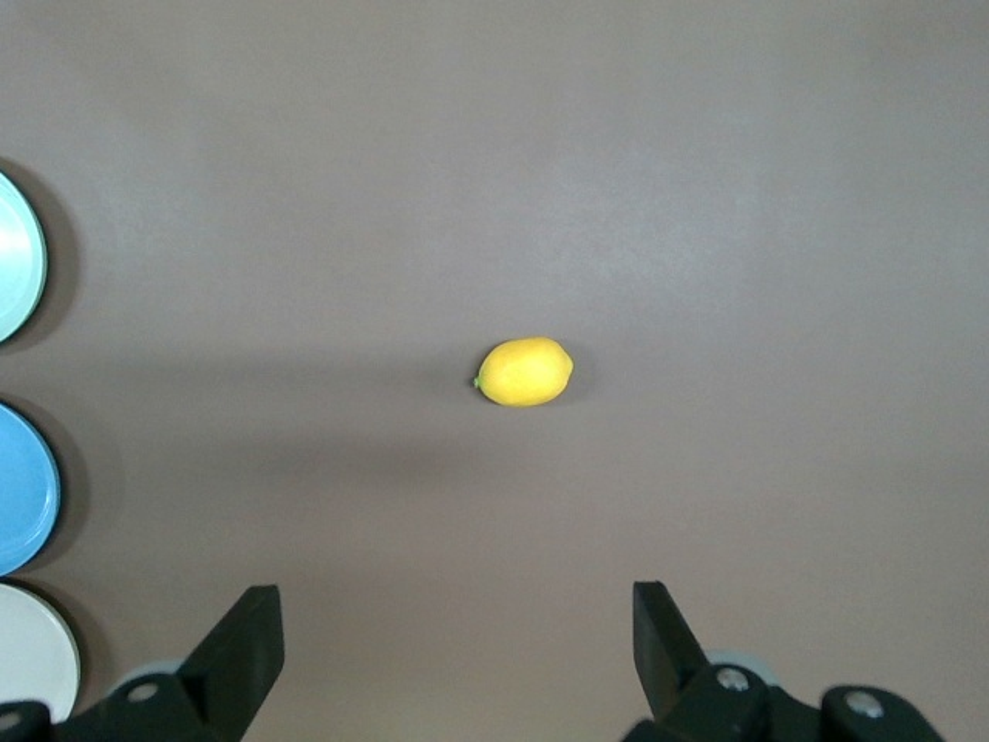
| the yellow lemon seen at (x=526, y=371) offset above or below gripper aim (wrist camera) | up: 1.9 cm |
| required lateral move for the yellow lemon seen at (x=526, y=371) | right |
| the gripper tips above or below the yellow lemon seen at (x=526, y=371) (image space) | below |
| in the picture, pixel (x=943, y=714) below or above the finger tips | below |
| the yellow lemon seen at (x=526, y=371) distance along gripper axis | 37.0 cm |
